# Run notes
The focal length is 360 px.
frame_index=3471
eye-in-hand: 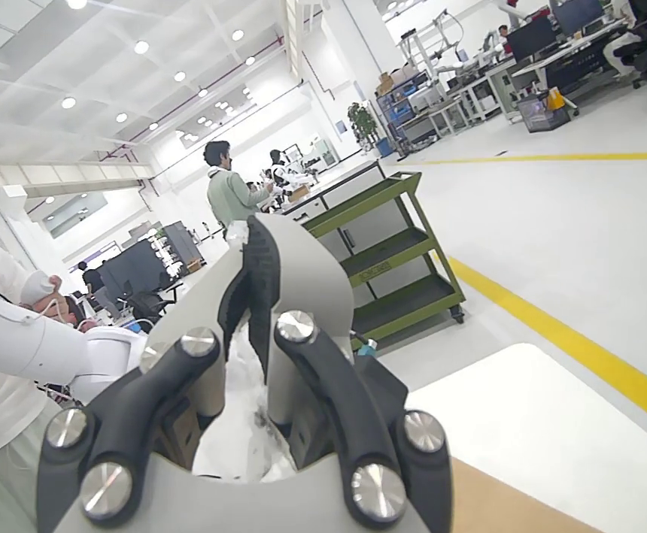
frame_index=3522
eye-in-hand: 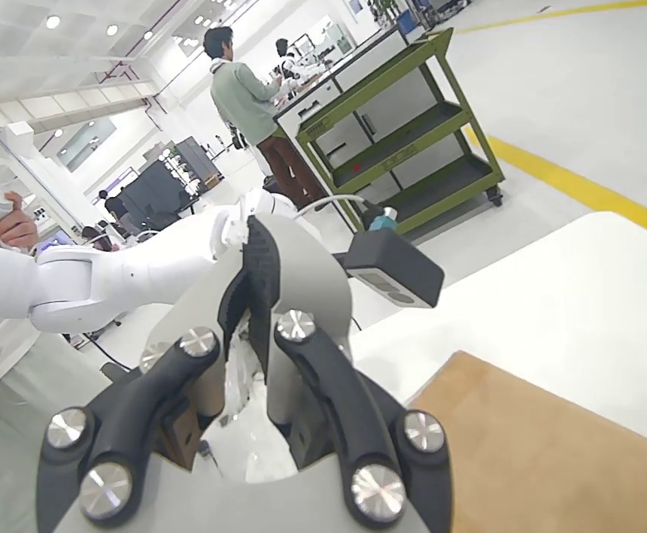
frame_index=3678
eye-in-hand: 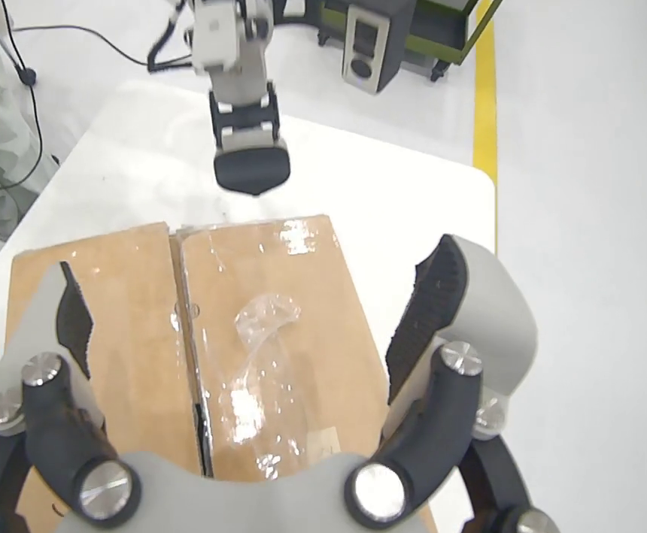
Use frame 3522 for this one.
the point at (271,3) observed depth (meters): 5.41
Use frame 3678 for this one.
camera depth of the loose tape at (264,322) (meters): 0.24
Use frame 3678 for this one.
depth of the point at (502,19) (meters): 1.84
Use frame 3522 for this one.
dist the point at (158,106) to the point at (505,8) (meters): 4.93
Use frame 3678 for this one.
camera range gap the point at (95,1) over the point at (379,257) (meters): 0.88
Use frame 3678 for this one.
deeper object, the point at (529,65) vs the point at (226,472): point at (529,65)
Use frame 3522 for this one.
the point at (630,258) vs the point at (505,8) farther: point at (505,8)
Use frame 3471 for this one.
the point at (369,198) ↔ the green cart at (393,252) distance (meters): 0.29
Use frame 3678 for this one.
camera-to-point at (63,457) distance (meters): 0.06
